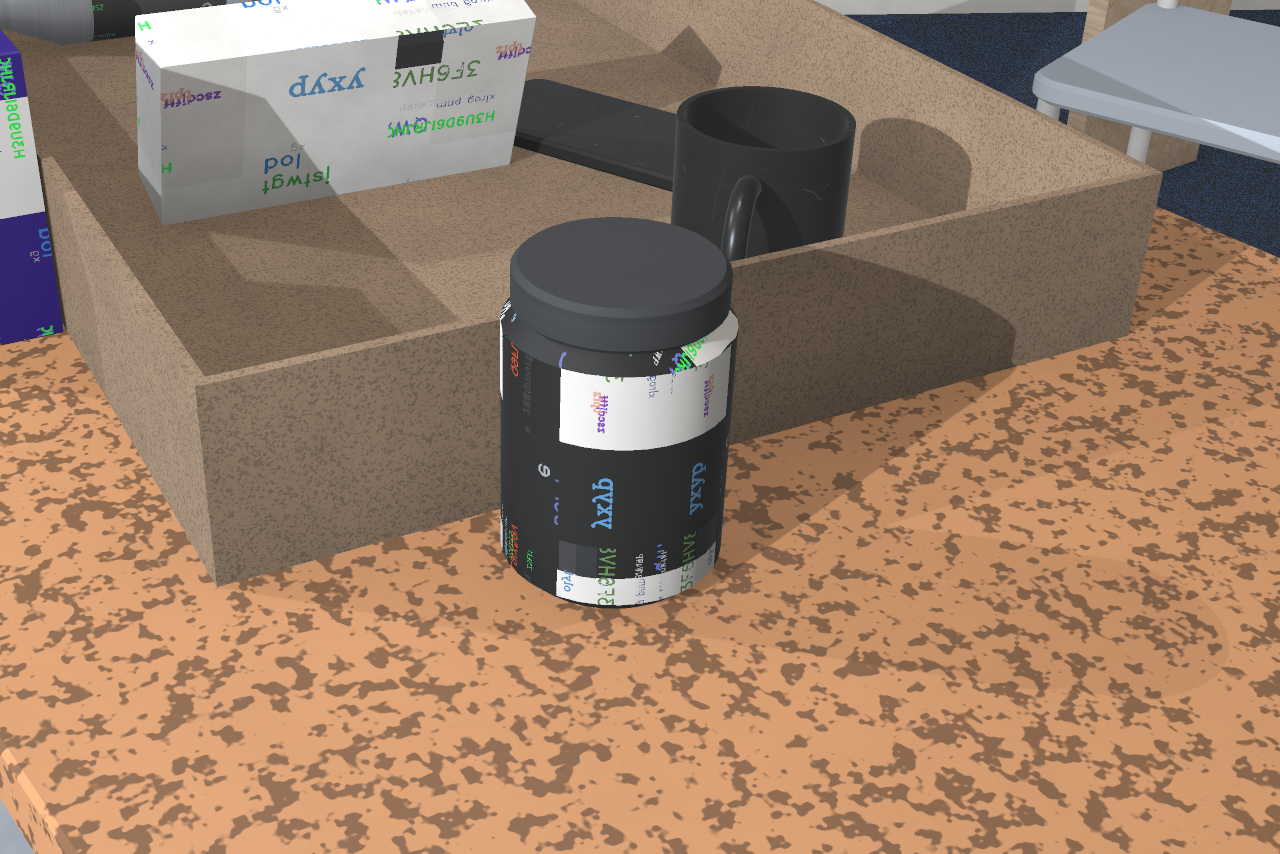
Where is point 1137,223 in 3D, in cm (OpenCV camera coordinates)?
(20.4, -8.4, 69.3)

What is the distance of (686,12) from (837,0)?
2.834 meters

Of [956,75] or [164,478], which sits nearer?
[164,478]

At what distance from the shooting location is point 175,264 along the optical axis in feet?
2.423

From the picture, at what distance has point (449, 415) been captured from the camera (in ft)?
1.842

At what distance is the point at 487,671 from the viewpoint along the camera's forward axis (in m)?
0.516

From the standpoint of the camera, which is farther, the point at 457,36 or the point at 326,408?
the point at 457,36

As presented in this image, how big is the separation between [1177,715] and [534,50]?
0.621 metres

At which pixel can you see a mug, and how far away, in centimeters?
(762,178), 66.7 centimeters

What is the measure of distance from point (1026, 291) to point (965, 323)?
0.031m

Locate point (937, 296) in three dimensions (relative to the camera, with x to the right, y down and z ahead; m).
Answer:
(0.115, -0.051, 0.653)

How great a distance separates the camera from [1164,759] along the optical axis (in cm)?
49.5

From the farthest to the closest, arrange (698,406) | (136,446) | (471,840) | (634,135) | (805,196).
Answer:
(634,135) > (805,196) > (136,446) > (698,406) > (471,840)

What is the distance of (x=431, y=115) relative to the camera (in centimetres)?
80.0

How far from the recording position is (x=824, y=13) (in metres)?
0.854

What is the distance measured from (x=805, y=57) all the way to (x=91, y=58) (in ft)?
1.329

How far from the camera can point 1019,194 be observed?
0.757m

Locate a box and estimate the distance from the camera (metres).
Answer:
(322, 98), 0.761 metres

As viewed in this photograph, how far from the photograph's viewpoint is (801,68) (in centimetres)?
88.2
